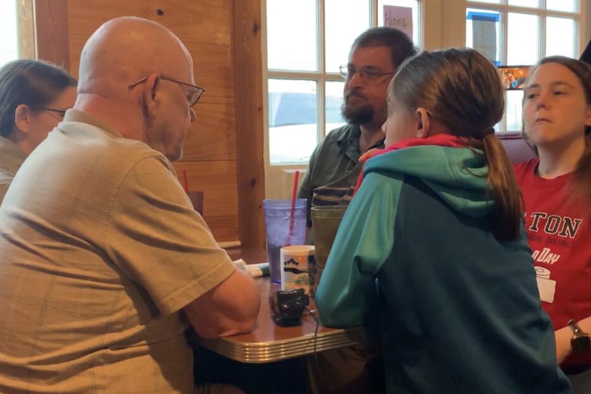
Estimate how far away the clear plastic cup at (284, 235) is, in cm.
130.8
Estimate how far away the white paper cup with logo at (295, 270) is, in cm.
118.1
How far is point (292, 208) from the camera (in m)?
1.295
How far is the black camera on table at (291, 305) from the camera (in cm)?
103.1
